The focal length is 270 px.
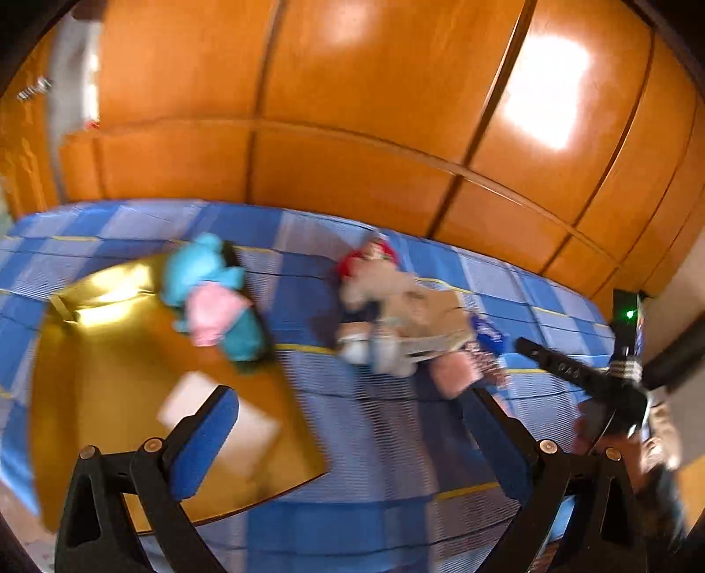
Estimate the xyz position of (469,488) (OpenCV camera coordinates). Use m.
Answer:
(0.125, 0.190, 0.218)

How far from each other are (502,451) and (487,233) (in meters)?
0.582

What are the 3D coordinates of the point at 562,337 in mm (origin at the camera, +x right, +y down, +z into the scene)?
(464, 66, 458)

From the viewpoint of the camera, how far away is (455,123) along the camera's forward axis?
367 mm

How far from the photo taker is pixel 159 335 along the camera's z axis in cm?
24.6

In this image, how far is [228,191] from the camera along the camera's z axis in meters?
0.452

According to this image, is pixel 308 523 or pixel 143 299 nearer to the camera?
pixel 308 523

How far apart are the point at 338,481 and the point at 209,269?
0.800 feet

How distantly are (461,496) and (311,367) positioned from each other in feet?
0.694

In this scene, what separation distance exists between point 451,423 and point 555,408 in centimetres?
22.5

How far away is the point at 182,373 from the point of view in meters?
0.230

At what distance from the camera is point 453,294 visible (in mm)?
350

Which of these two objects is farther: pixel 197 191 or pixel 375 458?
pixel 197 191

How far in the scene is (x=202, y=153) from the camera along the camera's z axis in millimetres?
384

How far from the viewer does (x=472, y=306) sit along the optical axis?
0.424 meters

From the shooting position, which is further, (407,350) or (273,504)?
(407,350)

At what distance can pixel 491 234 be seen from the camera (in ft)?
1.796

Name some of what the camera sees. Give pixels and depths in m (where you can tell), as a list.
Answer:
- gold tray [88, 375]
- pink dress [212, 300]: 0.247 m
- white sponge [253, 432]: 0.212 m
